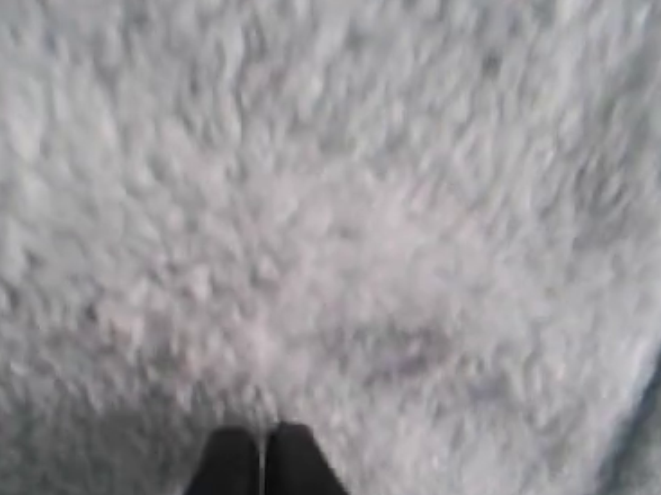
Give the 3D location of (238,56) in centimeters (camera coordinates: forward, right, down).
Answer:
(10.4, -1.1, -2.2)

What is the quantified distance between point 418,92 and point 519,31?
0.015 m

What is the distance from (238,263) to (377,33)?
0.033 metres

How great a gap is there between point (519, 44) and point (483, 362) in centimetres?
4.8

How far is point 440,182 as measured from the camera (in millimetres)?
121

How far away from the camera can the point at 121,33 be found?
0.099m

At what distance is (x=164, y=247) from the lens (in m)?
0.109

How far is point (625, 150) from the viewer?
0.131 meters

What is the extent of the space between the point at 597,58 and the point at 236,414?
0.225 ft

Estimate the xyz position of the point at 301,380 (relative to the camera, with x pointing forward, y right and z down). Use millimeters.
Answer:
(124, -4, 19)

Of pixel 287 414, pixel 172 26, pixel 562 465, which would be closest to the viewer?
pixel 172 26

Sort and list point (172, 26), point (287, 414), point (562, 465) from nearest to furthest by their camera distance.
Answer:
point (172, 26) < point (287, 414) < point (562, 465)

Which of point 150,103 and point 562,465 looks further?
point 562,465

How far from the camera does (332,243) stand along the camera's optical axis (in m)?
0.118

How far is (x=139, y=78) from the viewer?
0.101 metres

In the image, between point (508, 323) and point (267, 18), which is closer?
point (267, 18)

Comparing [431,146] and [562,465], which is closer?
[431,146]

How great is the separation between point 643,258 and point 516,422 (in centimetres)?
3.2

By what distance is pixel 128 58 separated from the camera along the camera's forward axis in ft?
0.328

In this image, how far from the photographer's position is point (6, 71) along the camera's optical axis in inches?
3.77

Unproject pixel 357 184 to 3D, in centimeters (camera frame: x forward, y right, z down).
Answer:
(11.6, 0.3, -0.8)

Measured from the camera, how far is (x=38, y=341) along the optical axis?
10.8 centimetres
